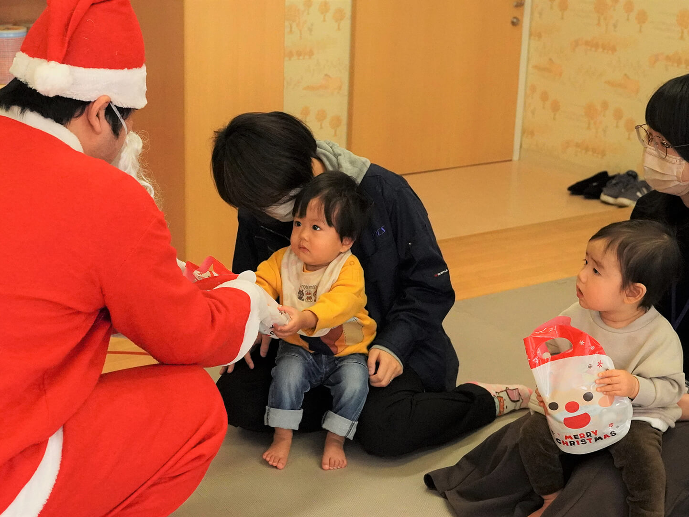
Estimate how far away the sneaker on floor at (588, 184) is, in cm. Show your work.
Edge pixels: (571, 194), (613, 176)
Real span ~ 22.7 cm
Span in pixels = sqrt((613 - 571)**2 + (194 - 176)**2) = 46 px
Focal length ~ 920 px
Depth = focal length * real span / span in pixels = 920 * 22.7 / 46 = 454.0 cm
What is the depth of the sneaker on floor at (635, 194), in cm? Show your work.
Edge pixels: (617, 205), (645, 180)
Real span ~ 17.9 cm
Span in pixels = sqrt((645 - 617)**2 + (205 - 180)**2) = 38 px
Depth = focal length * real span / span in pixels = 920 * 17.9 / 38 = 433.4 cm
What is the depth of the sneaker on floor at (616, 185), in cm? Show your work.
Edge pixels: (631, 170), (603, 202)
Real span ~ 20.8 cm
Span in pixels = sqrt((631 - 603)**2 + (202 - 170)**2) = 43 px
Depth = focal length * real span / span in pixels = 920 * 20.8 / 43 = 445.0 cm
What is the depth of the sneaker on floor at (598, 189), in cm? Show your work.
Edge pixels: (588, 199), (619, 174)
Real span ~ 19.6 cm
Span in pixels = sqrt((619 - 588)**2 + (199 - 174)**2) = 40 px
Depth = focal length * real span / span in pixels = 920 * 19.6 / 40 = 450.8 cm
